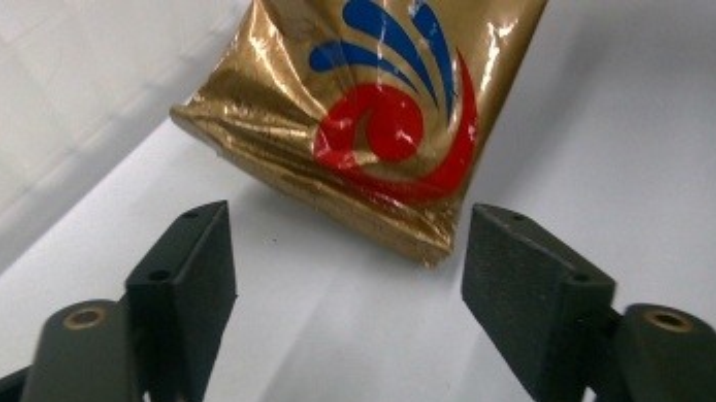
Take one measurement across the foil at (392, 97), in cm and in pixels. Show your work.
Actual size ≈ 8.1 cm
Edge pixels: (236, 39), (487, 133)
Size in pixels = √((487 - 236)² + (133 - 39)²) = 268 px
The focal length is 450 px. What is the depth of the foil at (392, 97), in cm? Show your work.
Distance from the camera = focal length · actual size / size in pixels = 450 · 8.1 / 268 = 13.6 cm
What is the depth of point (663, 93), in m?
0.20
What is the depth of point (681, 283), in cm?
14.5
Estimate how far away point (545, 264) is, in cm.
7.9
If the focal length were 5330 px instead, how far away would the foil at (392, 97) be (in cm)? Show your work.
Distance from the camera = focal length · actual size / size in pixels = 5330 · 8.1 / 268 = 161.1 cm
